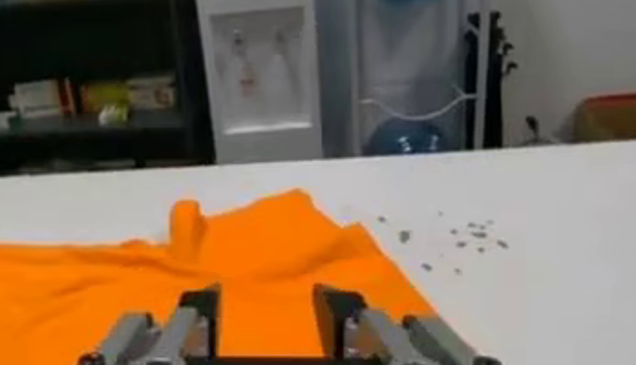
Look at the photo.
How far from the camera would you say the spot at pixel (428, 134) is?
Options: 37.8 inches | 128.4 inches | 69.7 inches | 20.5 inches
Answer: 69.7 inches
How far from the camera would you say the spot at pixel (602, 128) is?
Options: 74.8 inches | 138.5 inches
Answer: 74.8 inches
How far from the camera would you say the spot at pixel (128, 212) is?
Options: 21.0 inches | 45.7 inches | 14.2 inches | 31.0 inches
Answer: 21.0 inches
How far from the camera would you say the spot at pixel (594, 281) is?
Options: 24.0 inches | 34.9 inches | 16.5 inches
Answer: 16.5 inches
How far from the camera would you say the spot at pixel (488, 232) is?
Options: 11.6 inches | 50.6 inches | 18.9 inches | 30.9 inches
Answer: 18.9 inches
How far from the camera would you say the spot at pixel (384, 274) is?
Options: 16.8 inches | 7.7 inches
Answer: 16.8 inches
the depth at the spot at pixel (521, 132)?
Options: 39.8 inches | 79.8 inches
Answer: 79.8 inches
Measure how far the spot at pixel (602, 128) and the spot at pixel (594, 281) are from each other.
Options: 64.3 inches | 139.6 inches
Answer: 64.3 inches
